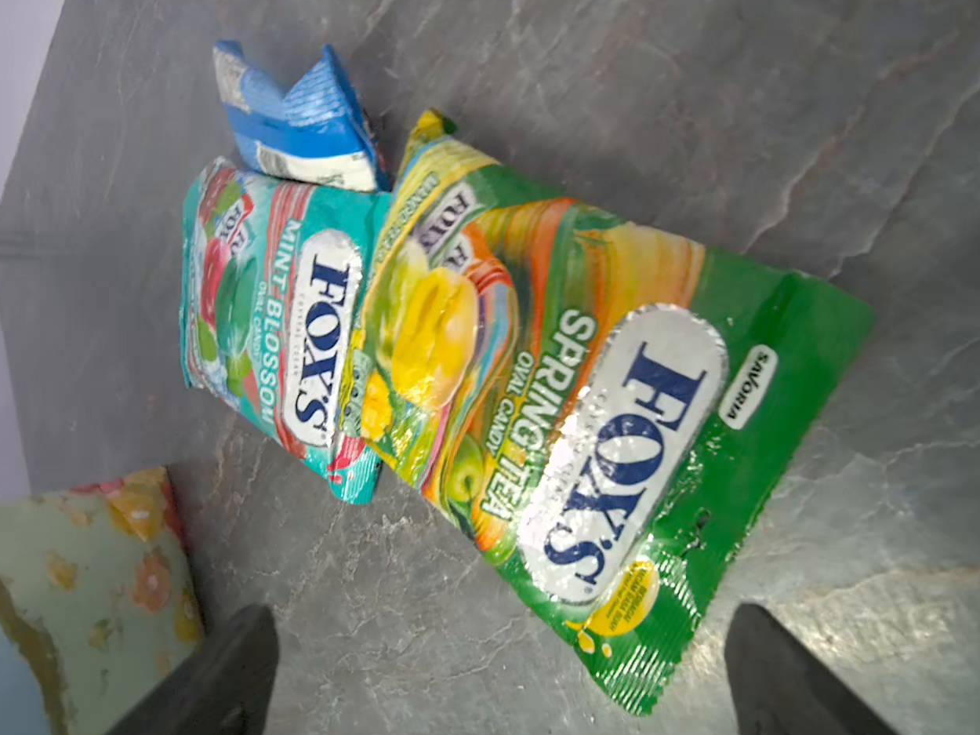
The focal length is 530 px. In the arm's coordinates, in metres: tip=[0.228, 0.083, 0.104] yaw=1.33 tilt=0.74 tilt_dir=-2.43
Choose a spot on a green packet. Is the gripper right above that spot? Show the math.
Green packet: at (593, 450)
Going straight down, the gripper lands at: (656, 506)
Offset right in the image: about -0.016 m
Offset up in the image: about 0.015 m
Image right, in the arm's axes = (cos(yaw), sin(yaw)) = (cos(1.33), sin(1.33)) = (0.238, 0.971)
Image up, in the arm's axes = (-sin(yaw), cos(yaw)) = (-0.971, 0.238)
Move = offset right * image right + offset up * image up = -0.016 * (0.238, 0.971) + 0.015 * (-0.971, 0.238) = (-0.018, -0.012) m
Target = tip + move = (0.228, 0.083) + (-0.018, -0.012) = (0.210, 0.071) m
Length of the move = sqrt((-0.018)^2 + (-0.012)^2) = 0.022 m
Lined up (within 0.02 m)? 0.022 >= 0.02, so no
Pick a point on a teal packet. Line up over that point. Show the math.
Teal packet: at (277, 318)
Going straight down, the gripper lands at: (656, 506)
Offset right in the image: about -0.180 m
Offset up in the image: about 0.049 m
Image right, in the arm's axes = (cos(yaw), sin(yaw)) = (cos(1.33), sin(1.33)) = (0.238, 0.971)
Image up, in the arm's axes = (-sin(yaw), cos(yaw)) = (-0.971, 0.238)
Move = offset right * image right + offset up * image up = -0.180 * (0.238, 0.971) + 0.049 * (-0.971, 0.238) = (-0.090, -0.163) m
Target = tip + move = (0.228, 0.083) + (-0.090, -0.163) = (0.138, -0.080) m
Length of the move = sqrt((-0.090)^2 + (-0.163)^2) = 0.186 m
Lined up already (within 0.02 m)? 0.186 >= 0.02, so no
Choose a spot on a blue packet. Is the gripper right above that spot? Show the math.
Blue packet: at (302, 117)
Going straight down, the gripper lands at: (656, 506)
Offset right in the image: about -0.145 m
Offset up in the image: about 0.127 m
Image right, in the arm's axes = (cos(yaw), sin(yaw)) = (cos(1.33), sin(1.33)) = (0.238, 0.971)
Image up, in the arm's axes = (-sin(yaw), cos(yaw)) = (-0.971, 0.238)
Move = offset right * image right + offset up * image up = -0.145 * (0.238, 0.971) + 0.127 * (-0.971, 0.238) = (-0.158, -0.111) m
Target = tip + move = (0.228, 0.083) + (-0.158, -0.111) = (0.070, -0.028) m
Length of the move = sqrt((-0.158)^2 + (-0.111)^2) = 0.193 m
Lined up (within 0.02 m)? 0.193 >= 0.02, so no
